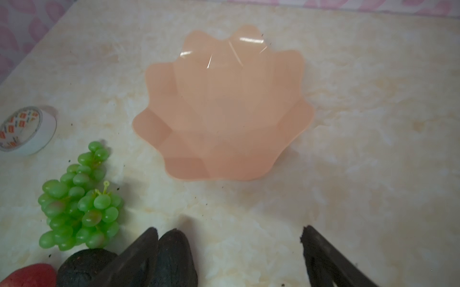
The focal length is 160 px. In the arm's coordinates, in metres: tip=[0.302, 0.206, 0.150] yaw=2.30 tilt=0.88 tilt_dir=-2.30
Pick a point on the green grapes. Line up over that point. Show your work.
Green grapes: at (79, 198)
Where the gripper would land: (240, 224)
Error right in the image ~ -0.226 m
Error up in the image ~ 0.033 m
Image right, in the arm's axes = (cos(yaw), sin(yaw)) = (cos(2.30), sin(2.30)) = (-0.666, 0.746)
Image up, in the arm's axes = (-sin(yaw), cos(yaw)) = (-0.746, -0.666)
Move = error right * image right + error up * image up = -0.226 * (-0.666, 0.746) + 0.033 * (-0.746, -0.666) = (0.126, -0.191) m
Goal = tip + move = (0.302, 0.206) + (0.126, -0.191) = (0.428, 0.015) m
Length of the move = sqrt(0.126**2 + (-0.191)**2) = 0.229 m
Lined up before moving (within 0.02 m)? 0.229 >= 0.02, so no
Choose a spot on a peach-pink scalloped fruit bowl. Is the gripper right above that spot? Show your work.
Peach-pink scalloped fruit bowl: at (224, 112)
Where the gripper would land: (240, 224)
Error right in the image ~ -0.021 m
Error up in the image ~ 0.167 m
Image right, in the arm's axes = (cos(yaw), sin(yaw)) = (cos(2.30), sin(2.30)) = (-0.666, 0.746)
Image up, in the arm's axes = (-sin(yaw), cos(yaw)) = (-0.746, -0.666)
Move = error right * image right + error up * image up = -0.021 * (-0.666, 0.746) + 0.167 * (-0.746, -0.666) = (-0.111, -0.127) m
Goal = tip + move = (0.302, 0.206) + (-0.111, -0.127) = (0.191, 0.079) m
Length of the move = sqrt((-0.111)**2 + (-0.127)**2) = 0.169 m
Lined up (within 0.02 m)? 0.169 >= 0.02, so no
